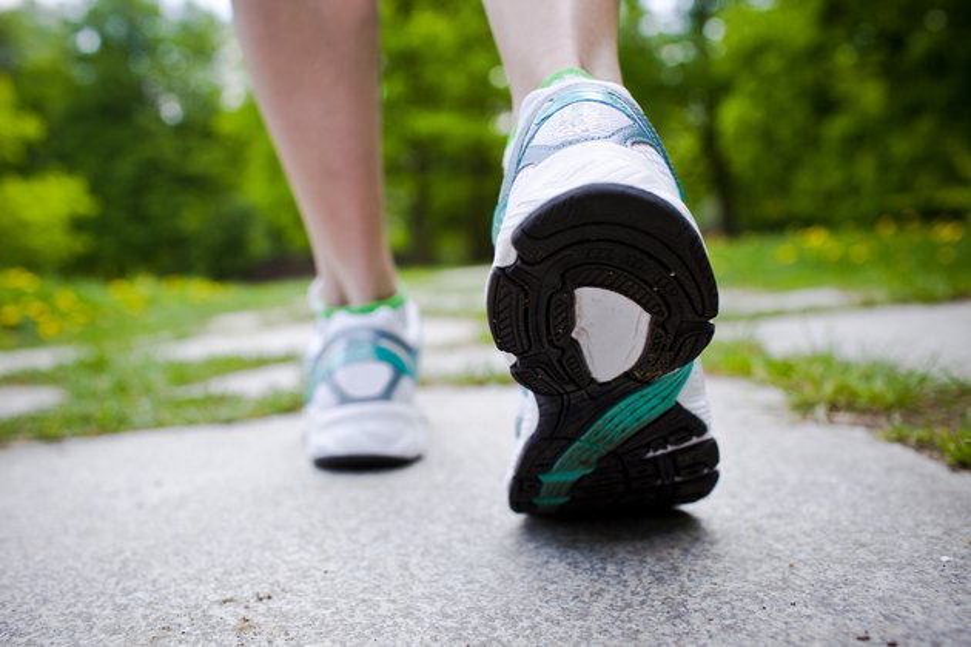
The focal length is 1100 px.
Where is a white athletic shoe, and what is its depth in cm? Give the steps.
Location: (601, 308)
Edge pixels: (577, 74), (620, 509)
Size in pixels = sqrt((620 - 577)^2 + (509 - 74)^2) = 437 px
Actual size ≈ 17.0 cm
Depth = focal length * actual size / size in pixels = 1100 * 17.0 / 437 = 42.8 cm
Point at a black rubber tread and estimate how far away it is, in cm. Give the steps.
Location: (558, 367)
Edge pixels: (595, 185), (620, 512)
Size in pixels = sqrt((620 - 595)^2 + (512 - 185)^2) = 328 px
Actual size ≈ 12.5 cm
Depth = focal length * actual size / size in pixels = 1100 * 12.5 / 328 = 41.9 cm
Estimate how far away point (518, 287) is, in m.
0.412
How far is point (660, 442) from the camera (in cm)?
45.5
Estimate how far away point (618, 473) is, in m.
0.462
